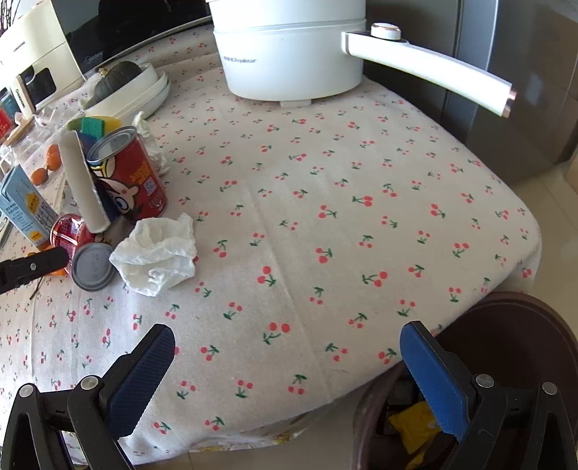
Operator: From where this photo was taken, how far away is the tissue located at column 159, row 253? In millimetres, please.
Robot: 175 millimetres.
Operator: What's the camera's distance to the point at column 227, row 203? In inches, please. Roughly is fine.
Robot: 9 inches.
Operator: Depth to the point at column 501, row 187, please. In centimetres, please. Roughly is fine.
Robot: 21 centimetres.
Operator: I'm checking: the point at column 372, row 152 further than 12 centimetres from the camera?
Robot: Yep.
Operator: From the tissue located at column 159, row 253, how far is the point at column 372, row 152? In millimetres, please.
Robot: 224 millimetres.
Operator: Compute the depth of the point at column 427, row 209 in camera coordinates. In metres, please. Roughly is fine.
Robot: 0.20 metres.
